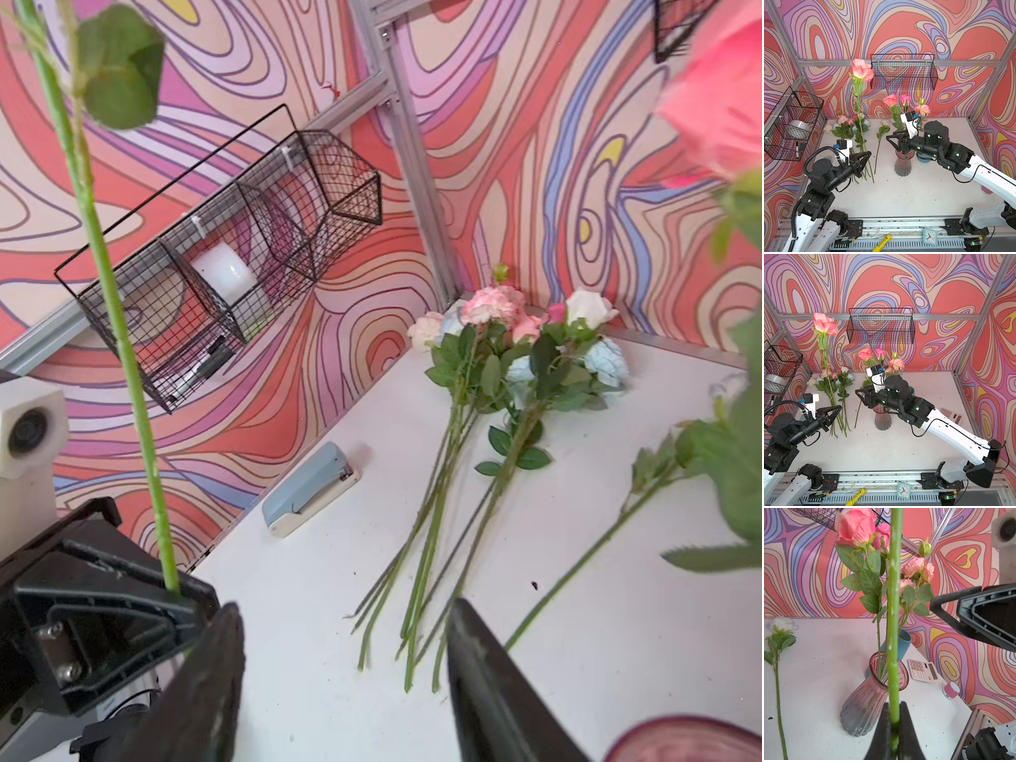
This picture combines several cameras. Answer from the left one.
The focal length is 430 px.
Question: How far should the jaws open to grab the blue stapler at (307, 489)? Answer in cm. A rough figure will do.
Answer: 7 cm

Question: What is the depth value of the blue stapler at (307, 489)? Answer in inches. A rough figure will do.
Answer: 24 in

